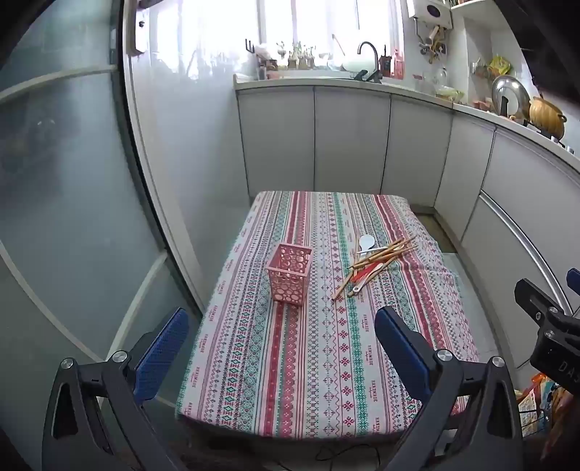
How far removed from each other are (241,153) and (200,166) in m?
0.491

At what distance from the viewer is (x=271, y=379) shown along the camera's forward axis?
1.065ft

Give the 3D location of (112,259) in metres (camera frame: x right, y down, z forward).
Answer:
(-0.259, 0.022, 0.263)

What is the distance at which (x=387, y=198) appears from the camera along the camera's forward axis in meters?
0.793

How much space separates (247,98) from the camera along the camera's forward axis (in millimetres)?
968

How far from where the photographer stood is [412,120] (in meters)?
0.906

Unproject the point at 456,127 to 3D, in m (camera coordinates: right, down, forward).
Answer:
(0.950, -0.644, 0.811)

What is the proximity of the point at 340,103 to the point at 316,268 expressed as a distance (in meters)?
0.893

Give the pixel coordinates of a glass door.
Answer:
(73, 181)

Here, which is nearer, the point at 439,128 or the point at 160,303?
the point at 160,303

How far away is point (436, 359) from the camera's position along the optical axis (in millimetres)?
60

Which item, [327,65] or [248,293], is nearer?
[248,293]

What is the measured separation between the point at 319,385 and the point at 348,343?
9.9 centimetres

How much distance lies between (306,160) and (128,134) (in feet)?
3.335

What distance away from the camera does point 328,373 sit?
33.0 centimetres

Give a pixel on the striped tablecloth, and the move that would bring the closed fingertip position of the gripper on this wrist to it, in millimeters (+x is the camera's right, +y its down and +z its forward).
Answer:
[319, 355], offset (65, 163, 227)

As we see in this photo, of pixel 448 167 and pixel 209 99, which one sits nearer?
pixel 209 99

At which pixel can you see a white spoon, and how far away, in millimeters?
(367, 242), 593 millimeters

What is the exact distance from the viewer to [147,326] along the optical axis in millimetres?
338

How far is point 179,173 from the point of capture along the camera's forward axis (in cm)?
60.4

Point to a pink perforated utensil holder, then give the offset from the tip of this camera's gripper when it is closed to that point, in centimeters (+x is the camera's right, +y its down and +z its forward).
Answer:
[289,276], offset (1.1, 2.2, 26.5)
